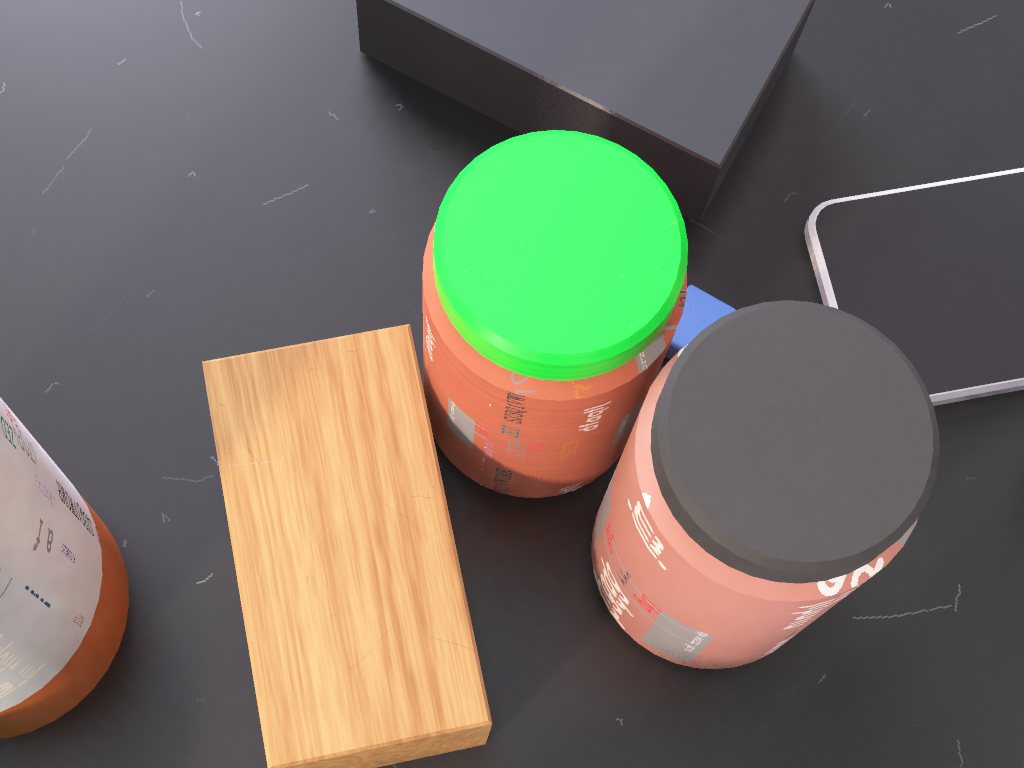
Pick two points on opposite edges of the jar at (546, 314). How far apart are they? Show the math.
Real size ≈ 6.3 cm
Endpoints: (423, 314), (681, 314)
Apparent size = 681 − 423 = 258 px
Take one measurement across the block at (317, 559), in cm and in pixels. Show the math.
Real size ≈ 5.6 cm
Endpoints: (236, 574), (452, 535)
Apparent size = √((452 − 236)² + (574 − 535)²) = 219 px
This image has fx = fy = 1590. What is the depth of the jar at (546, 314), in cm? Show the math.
Distance from the camera = focal length × real size ÷ apparent size = 1590 × 6.3 ÷ 258 = 38.8 cm
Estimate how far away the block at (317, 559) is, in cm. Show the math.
Distance from the camera = focal length × real size ÷ apparent size = 1590 × 5.6 ÷ 219 = 40.7 cm
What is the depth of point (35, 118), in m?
0.505
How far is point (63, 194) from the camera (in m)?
0.497
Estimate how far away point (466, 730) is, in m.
0.403
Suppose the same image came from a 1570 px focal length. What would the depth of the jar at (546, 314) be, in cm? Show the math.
Distance from the camera = focal length × real size ÷ apparent size = 1570 × 6.3 ÷ 258 = 38.3 cm
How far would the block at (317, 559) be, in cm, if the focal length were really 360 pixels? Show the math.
Distance from the camera = focal length × real size ÷ apparent size = 360 × 5.6 ÷ 219 = 9.2 cm
